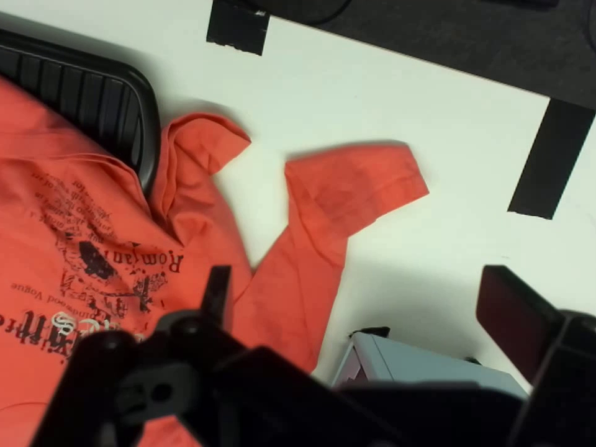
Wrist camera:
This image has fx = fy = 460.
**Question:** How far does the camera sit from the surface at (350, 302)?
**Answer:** 491 millimetres

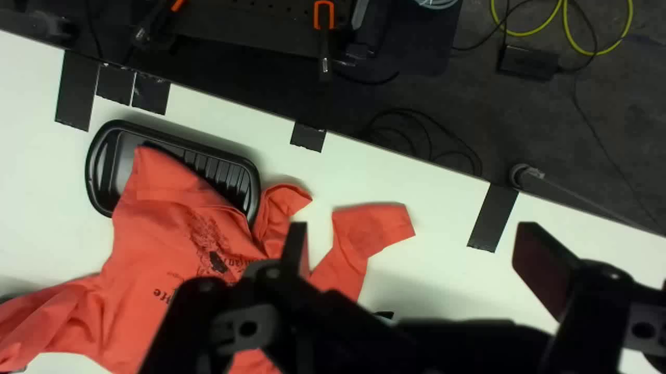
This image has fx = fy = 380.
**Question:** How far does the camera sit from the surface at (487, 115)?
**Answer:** 1364 millimetres

